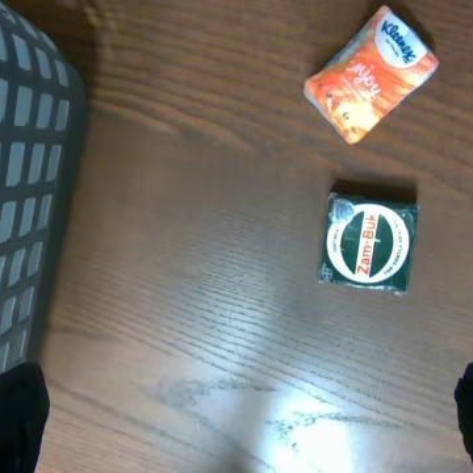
[request] As seen in the frame, should the orange Kleenex tissue pack be carried up or down to reach the small green Zam-Buk box near [371, 227]?
[reply] down
[request] Keeping the gripper still, would the small green Zam-Buk box near [371, 227] need to go left to be in line with it? Reply YES or NO.
[reply] YES
[request] In which horizontal direction in the image should the gripper be moved to increase its clearance from the orange Kleenex tissue pack?
[reply] left
[request] If the gripper were moved 29 centimeters forward, would its fingertips pass beyond the small green Zam-Buk box near [371, 227]? Reply YES or NO.
[reply] YES
